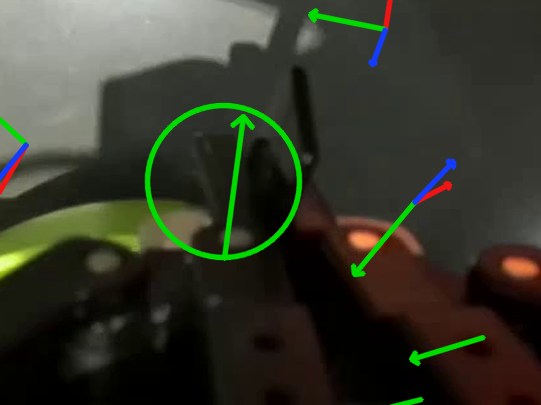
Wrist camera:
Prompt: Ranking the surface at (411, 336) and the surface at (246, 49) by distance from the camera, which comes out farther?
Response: the surface at (246, 49)

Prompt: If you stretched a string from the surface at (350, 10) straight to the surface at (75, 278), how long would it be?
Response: 20.7 centimeters

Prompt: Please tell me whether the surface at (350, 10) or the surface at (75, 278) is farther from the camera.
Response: the surface at (350, 10)

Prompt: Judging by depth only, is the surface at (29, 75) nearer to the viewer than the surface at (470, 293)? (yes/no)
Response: no

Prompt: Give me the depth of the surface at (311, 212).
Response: 14.4 centimeters

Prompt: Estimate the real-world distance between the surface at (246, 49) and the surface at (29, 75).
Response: 7.2 centimeters

